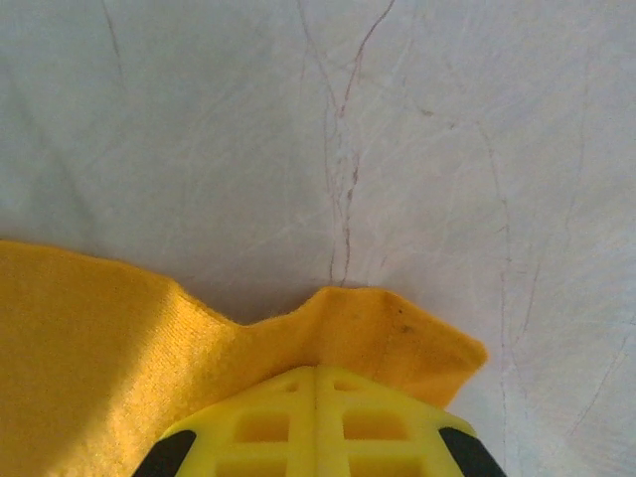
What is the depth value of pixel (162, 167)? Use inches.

2.7 inches

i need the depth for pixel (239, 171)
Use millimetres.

72 millimetres

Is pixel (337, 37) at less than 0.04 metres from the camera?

nope

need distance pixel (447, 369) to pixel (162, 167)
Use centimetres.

8.2 centimetres

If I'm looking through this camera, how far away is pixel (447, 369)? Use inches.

3.9 inches

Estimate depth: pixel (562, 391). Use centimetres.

13.6 centimetres

